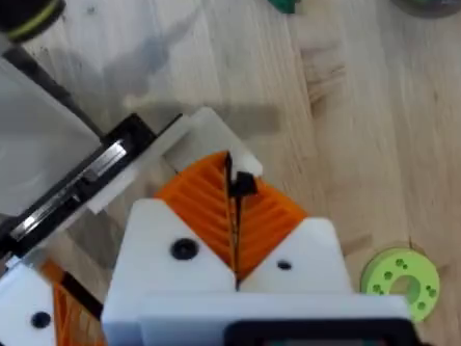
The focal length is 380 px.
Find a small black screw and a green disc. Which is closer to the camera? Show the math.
Small black screw: pixel (282, 264), depth ≈ 14.5 cm
Green disc: pixel (398, 264), depth ≈ 42.5 cm
Depths: 14.5 < 42.5
Answer: small black screw
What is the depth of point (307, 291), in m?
0.129
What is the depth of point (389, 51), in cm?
41.3
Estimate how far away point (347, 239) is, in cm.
42.9
